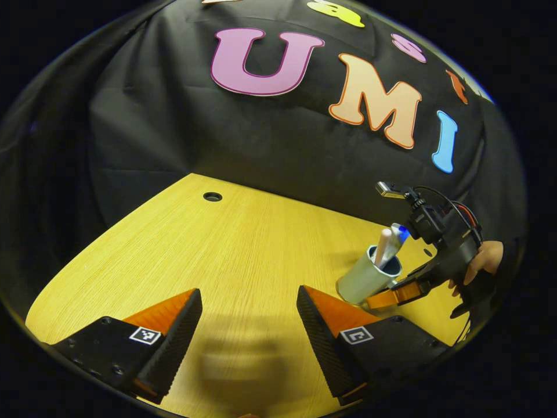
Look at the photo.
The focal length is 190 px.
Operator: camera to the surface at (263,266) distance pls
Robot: Approximately 32.3 cm.
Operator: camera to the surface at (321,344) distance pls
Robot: Approximately 7.9 cm.
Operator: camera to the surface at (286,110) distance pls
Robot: Approximately 45.0 cm.
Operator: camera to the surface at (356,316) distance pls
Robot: Approximately 9.4 cm.
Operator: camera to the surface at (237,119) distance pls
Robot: Approximately 45.7 cm.
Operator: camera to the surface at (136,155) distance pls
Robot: Approximately 42.3 cm.
